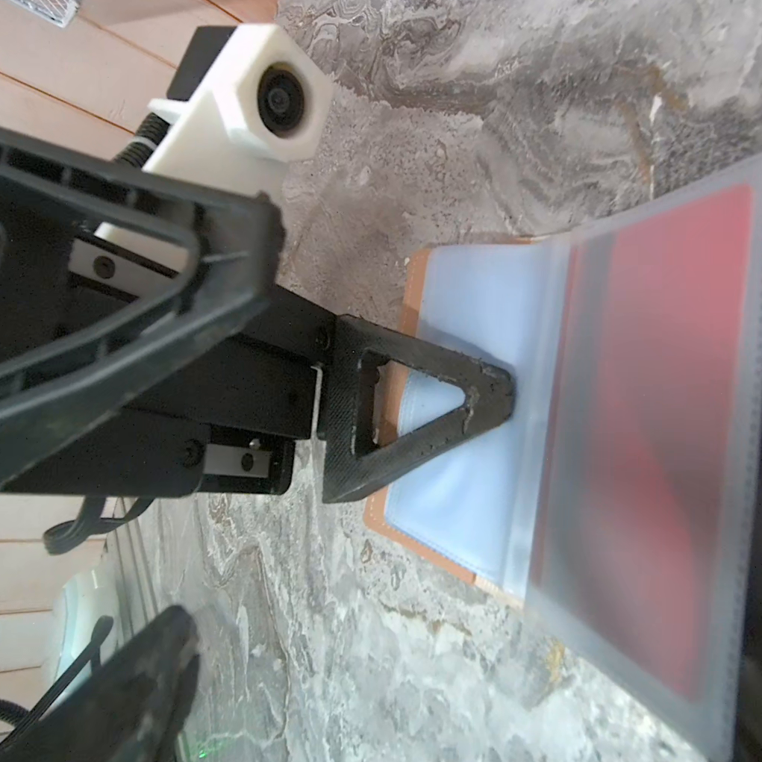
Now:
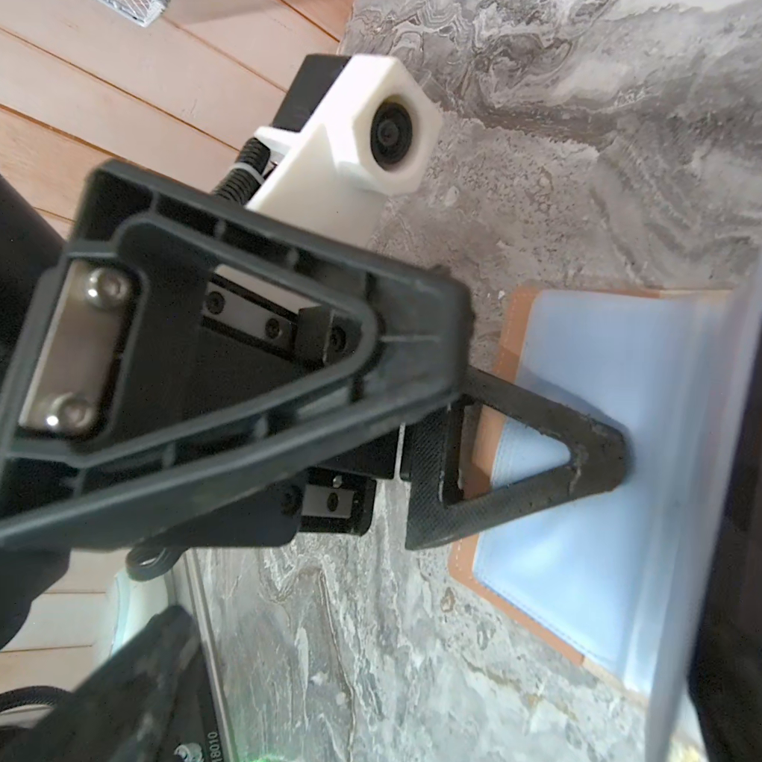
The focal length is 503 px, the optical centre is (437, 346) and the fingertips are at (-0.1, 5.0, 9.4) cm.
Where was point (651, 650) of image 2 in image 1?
[525, 557]
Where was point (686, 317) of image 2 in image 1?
[546, 255]
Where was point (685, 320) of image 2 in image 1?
[545, 258]
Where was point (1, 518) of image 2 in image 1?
out of view
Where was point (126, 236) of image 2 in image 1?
out of view
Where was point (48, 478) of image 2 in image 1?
out of view
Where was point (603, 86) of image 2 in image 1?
[485, 60]
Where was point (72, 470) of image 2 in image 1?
out of view
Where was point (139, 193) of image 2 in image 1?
out of view
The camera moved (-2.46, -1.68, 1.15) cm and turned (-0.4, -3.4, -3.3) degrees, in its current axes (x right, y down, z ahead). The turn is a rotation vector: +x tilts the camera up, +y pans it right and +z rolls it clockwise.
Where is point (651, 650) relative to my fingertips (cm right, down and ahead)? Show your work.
In image 1: (525, 557)
Lens distortion: small
Corrected for the turn = (525, 557) rotated by (0.4, 3.4, 3.3) degrees = (543, 561)
Parallax in x = 543 - 651 = -108 px
Pixels from centre = 543 - 437 = 106 px
Depth = (focal length * move right - pixels from centre * move ahead) / parallax = (503 * (-2.46) - 106 * 1.15) / (-108) = (-1237.38 - 121.9) / (-108) = -1359.28 / (-108) = 12.6 cm
Right of the camera ≈ 5.4 cm
Down from the camera ≈ 7.2 cm
From the fingertips = (right, down, depth) - fingertips = (5.4, 7.2, 12.6) - (-0.1, 5.0, 9.4) = (5.5, 2.2, 3.2) cm
Would the fingertips close on that exact spot? no
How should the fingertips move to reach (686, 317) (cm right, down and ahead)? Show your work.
In image 1: (546, 255)
Lens distortion: small
Corrected for the turn = (546, 255) rotated by (0.4, 3.4, 3.3) degrees = (583, 257)
Parallax in x = 583 - 686 = -103 px
Pixels from centre = 583 - 437 = 146 px
Depth = (focal length * move right - pixels from centre * move ahead) / parallax = (503 * (-2.46) - 146 * 1.15) / (-103) = (-1237.38 - 167.9) / (-103) = -1405.28 / (-103) = 13.6 cm
Right of the camera = (x - centre x) * depth / focal length = (686 - 437) * 13.6 / 503 = 6.7 cm
Down from the camera = (y - centre y) * depth / focal length = (317 - 346) * 13.6 / 503 = -0.8 cm
From the fingertips = (right, down, depth) - fingertips = (6.7, -0.8, 13.6) - (-0.1, 5.0, 9.4) = (6.8, -5.8, 4.2) cm
Would the fingertips close on that exact spot? no
